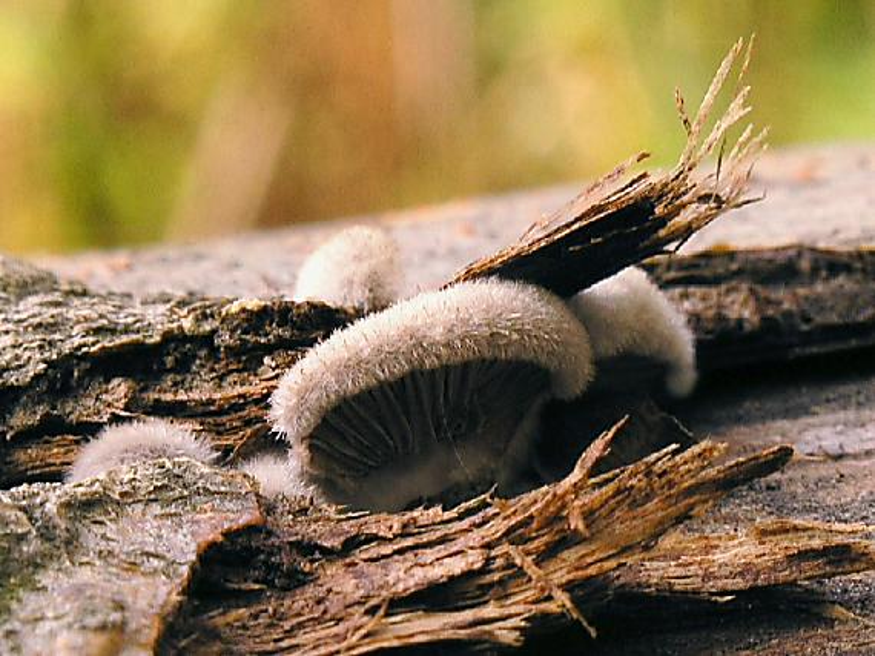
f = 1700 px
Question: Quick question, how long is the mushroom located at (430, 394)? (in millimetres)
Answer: 19 mm

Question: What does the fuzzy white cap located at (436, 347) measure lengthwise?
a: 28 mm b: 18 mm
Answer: b: 18 mm

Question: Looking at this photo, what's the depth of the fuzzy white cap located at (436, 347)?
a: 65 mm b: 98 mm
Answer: b: 98 mm

